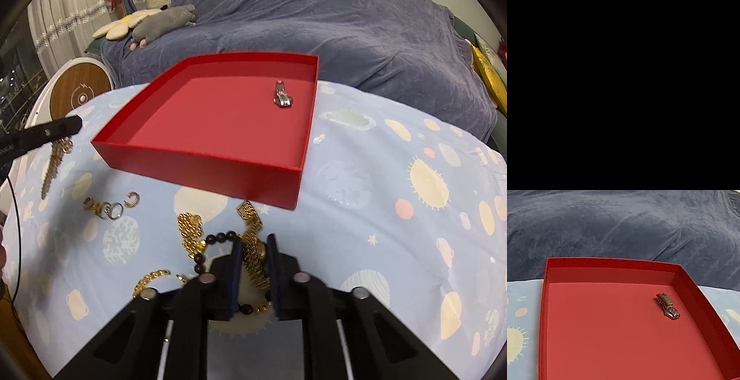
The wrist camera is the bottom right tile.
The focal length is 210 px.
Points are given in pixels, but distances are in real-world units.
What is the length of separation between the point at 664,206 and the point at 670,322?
0.89 metres

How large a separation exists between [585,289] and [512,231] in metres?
0.53

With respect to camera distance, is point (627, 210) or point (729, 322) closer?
point (729, 322)

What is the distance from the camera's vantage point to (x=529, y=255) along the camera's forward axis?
2.400 feet

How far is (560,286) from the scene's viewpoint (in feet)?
1.10

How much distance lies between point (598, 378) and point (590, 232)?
0.64m

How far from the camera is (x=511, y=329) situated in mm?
243

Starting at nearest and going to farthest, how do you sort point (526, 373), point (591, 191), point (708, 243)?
point (526, 373)
point (708, 243)
point (591, 191)

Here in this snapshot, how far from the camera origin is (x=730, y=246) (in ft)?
3.16

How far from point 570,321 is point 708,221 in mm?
1037

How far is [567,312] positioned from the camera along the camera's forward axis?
290 millimetres

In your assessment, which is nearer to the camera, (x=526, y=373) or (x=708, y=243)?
(x=526, y=373)

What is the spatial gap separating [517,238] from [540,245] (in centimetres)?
9.6

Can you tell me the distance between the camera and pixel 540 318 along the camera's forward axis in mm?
208

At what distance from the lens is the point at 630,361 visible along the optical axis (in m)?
0.24

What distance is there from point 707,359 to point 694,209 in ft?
3.48

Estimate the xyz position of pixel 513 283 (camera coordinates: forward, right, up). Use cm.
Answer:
(33.0, -19.2, 1.2)

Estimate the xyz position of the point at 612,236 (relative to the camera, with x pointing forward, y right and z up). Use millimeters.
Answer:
(793, -39, 192)

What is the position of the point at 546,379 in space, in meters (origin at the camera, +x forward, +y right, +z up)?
(0.193, -0.082, -0.098)

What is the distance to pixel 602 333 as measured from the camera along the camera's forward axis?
271 mm

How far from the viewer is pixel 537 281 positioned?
0.34 meters

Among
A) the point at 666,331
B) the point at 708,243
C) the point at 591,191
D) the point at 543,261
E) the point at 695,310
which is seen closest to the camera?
the point at 666,331

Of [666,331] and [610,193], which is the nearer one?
[666,331]
